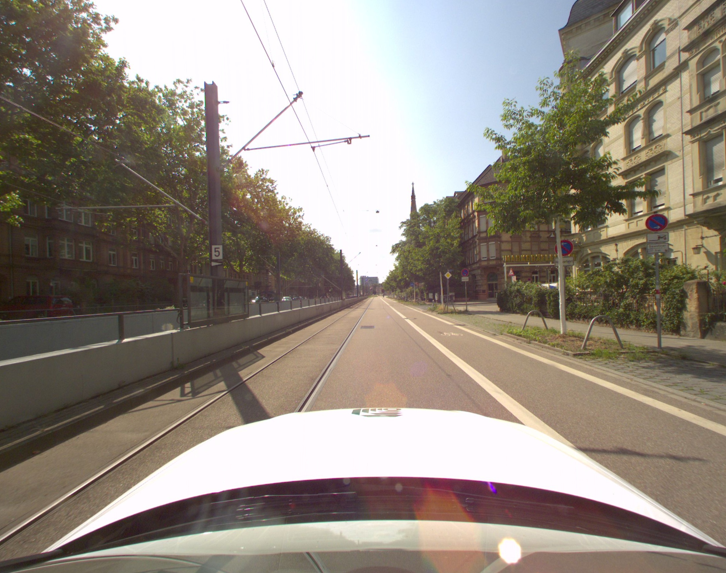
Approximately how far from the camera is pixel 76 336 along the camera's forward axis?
40.6 ft

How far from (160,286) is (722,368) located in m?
44.7

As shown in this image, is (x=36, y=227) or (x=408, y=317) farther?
(x=36, y=227)

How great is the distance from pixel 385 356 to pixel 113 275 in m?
43.6

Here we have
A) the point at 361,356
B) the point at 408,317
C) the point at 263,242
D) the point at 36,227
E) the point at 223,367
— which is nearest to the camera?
the point at 223,367

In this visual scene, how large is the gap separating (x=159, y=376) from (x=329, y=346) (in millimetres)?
4339

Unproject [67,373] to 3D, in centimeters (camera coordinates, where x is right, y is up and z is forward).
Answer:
(-384, -112, 404)

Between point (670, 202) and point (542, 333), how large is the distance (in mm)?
12196

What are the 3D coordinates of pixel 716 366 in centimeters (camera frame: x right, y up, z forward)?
(653, -145, 533)

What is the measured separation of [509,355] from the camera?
7.09 m

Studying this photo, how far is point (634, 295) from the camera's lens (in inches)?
395

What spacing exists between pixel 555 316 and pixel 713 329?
21.9ft

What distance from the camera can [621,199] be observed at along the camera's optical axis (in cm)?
786

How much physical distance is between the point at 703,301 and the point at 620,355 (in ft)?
12.9

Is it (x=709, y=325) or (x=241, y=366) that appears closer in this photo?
(x=241, y=366)

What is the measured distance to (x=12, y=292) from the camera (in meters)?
27.6

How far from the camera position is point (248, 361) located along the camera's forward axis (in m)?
7.18

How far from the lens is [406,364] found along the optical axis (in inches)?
250

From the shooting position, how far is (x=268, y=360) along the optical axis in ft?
23.7

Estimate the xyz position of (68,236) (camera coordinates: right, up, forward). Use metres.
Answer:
(-29.33, 4.90, 31.42)

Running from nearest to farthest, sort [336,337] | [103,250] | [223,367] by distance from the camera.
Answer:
[223,367] < [336,337] < [103,250]

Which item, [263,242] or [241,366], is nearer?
[241,366]

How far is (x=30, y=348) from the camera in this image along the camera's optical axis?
1078 centimetres
